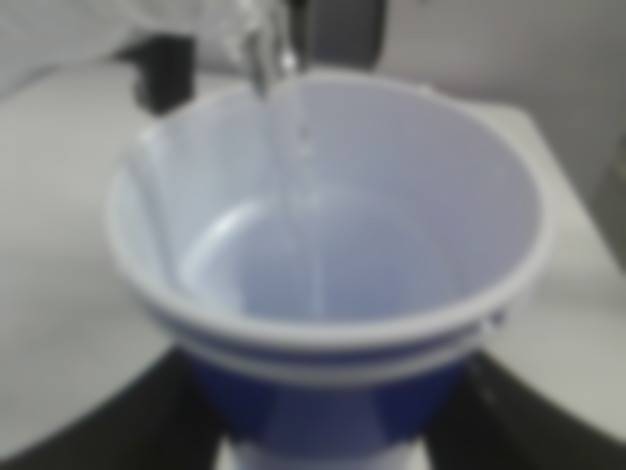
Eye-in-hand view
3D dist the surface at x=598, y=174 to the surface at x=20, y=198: 671mm
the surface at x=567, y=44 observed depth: 561mm
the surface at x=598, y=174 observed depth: 653mm
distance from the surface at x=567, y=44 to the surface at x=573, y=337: 405mm
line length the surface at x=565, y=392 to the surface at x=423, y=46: 437mm
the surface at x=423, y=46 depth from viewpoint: 580mm
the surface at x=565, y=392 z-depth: 262mm
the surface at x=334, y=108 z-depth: 111mm
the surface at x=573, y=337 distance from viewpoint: 295mm
